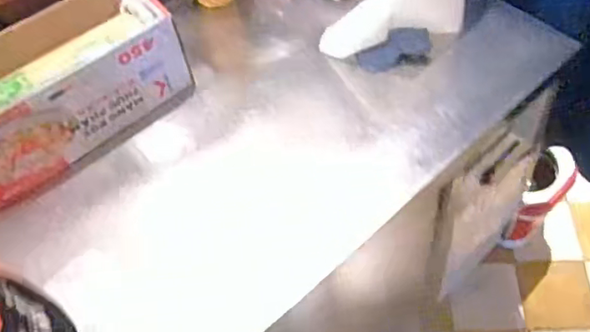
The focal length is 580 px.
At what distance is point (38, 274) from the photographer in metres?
0.848

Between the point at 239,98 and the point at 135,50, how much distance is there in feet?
0.642

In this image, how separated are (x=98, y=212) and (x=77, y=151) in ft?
0.356

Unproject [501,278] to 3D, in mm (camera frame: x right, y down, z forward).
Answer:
(626, 340, 1690)

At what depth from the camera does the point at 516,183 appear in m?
1.243

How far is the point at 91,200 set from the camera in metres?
0.911

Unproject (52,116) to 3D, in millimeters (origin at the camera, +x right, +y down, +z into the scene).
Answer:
(-337, -72, 874)

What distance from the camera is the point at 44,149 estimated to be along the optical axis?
35.28 inches

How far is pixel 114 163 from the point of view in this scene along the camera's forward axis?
3.093ft

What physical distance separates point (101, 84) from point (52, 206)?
19.2cm

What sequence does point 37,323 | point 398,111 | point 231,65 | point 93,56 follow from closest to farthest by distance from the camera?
1. point 37,323
2. point 93,56
3. point 398,111
4. point 231,65

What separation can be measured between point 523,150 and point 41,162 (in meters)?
0.859

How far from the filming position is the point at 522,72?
954mm

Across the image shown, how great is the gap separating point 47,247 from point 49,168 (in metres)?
0.121

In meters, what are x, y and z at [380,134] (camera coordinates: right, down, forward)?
(0.144, -0.052, 0.946)

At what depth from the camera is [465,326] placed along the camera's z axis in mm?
1634

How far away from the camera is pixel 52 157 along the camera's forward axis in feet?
2.990

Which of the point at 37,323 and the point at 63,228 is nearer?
the point at 37,323

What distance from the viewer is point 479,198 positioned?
3.788 feet

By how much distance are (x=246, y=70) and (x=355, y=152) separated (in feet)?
0.921

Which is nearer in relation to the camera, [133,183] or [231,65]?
[133,183]

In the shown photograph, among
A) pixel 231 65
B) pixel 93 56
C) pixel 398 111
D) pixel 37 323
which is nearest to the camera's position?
pixel 37 323
